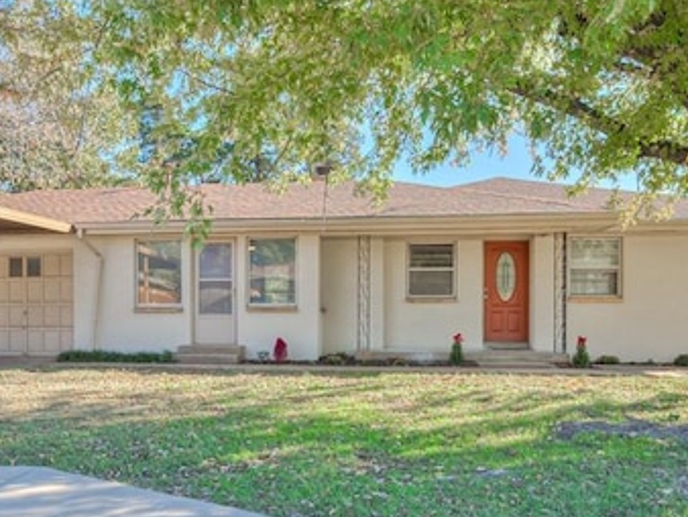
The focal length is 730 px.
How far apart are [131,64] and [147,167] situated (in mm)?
1475

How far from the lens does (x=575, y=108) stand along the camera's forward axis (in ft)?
26.2

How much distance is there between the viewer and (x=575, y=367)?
13397mm

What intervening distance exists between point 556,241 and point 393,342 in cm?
360

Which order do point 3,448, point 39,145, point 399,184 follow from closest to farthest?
point 3,448 < point 399,184 < point 39,145

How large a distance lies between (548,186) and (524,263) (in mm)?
2999

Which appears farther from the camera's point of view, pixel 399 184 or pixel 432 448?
pixel 399 184

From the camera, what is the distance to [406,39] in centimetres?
501

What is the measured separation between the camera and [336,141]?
381 inches

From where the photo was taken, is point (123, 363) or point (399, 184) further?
point (399, 184)

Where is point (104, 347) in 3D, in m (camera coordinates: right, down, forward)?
(-4.94, 1.83, 14.49)

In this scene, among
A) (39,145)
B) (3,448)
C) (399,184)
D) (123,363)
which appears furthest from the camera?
(39,145)

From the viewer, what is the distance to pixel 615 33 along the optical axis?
14.4ft

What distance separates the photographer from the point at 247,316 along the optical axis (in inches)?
552

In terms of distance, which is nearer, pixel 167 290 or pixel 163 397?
pixel 163 397

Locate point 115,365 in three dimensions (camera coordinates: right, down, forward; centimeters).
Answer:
(-433, 202, 1327)

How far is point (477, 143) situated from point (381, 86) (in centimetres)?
309

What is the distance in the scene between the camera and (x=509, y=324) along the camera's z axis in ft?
48.0

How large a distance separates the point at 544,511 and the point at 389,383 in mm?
6238

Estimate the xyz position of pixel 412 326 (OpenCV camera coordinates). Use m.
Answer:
(1.32, 1.37, 14.42)

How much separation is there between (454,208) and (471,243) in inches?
34.1

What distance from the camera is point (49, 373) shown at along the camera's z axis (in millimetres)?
12095

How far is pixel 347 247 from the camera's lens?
14.7 m
